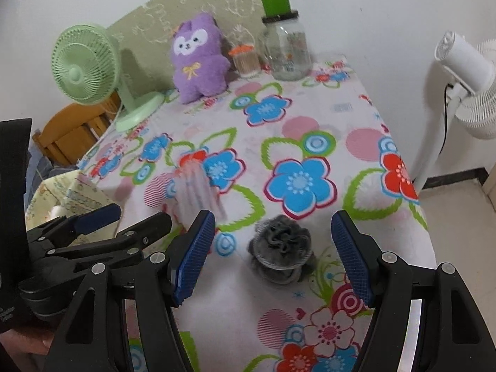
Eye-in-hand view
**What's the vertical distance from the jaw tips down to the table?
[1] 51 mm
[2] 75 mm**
[2]

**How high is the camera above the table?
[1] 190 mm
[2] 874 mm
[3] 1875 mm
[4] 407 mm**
[1]

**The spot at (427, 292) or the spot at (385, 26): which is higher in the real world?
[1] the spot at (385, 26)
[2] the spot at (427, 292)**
[2]

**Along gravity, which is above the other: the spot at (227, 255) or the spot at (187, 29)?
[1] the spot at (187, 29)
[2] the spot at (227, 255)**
[1]

